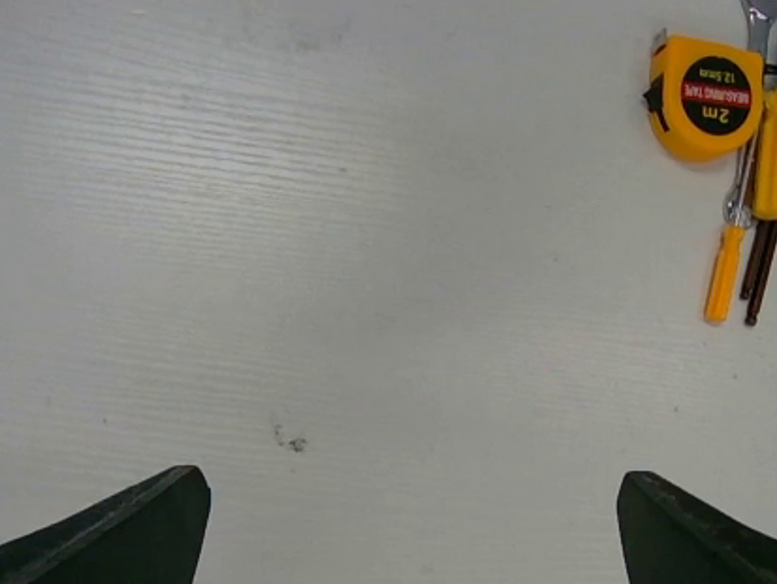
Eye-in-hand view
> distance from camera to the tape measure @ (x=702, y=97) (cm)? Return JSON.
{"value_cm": 36.1}
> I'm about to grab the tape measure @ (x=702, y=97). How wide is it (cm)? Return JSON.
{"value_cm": 5.9}
